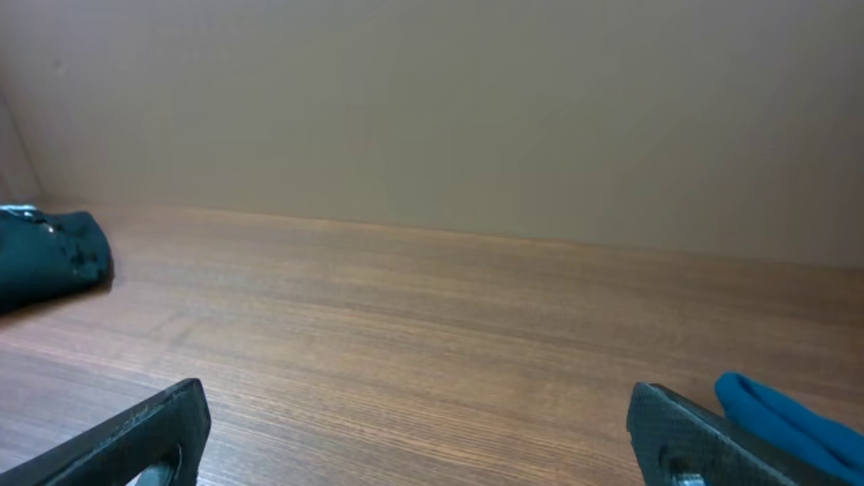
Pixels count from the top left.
Please find the distance between the fabric located at [763, 411] and the gripper's fingertips. Report lengths in cm. Reply in plain English.
32.5 cm from the fingertips.
